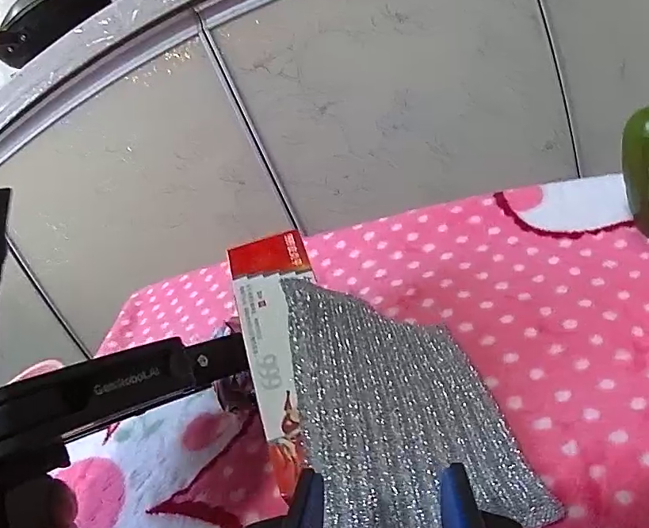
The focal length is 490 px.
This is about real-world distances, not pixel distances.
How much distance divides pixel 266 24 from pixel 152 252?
1.079 ft

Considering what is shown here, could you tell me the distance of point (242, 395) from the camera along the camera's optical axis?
24.4 cm

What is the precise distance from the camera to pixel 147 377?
155mm

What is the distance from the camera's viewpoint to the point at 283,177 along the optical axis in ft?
1.997

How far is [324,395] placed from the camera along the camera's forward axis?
0.618ft

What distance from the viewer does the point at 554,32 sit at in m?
0.527

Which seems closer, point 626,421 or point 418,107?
point 626,421

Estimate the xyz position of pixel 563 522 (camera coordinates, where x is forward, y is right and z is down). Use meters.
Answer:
(0.131, 0.079, 0.084)

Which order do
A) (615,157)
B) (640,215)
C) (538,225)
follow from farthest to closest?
(615,157), (538,225), (640,215)

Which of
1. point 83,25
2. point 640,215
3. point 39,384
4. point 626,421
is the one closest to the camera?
point 39,384

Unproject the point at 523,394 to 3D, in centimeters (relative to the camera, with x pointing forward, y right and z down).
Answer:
(18.7, 8.3, 5.3)

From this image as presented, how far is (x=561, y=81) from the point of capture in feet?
1.826

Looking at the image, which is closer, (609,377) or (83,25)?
(609,377)

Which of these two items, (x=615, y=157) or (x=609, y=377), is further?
(x=615, y=157)

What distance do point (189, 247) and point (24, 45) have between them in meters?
0.509

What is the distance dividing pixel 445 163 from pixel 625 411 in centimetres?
49.0

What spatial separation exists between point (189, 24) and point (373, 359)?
1.610 feet

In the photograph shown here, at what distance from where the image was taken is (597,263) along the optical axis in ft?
0.772

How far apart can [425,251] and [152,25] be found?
44.0 cm

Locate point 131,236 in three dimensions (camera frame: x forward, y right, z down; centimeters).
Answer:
(62.9, -26.2, -4.5)

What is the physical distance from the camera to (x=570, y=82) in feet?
1.826

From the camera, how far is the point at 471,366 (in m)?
0.205

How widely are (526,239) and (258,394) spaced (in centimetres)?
18.4
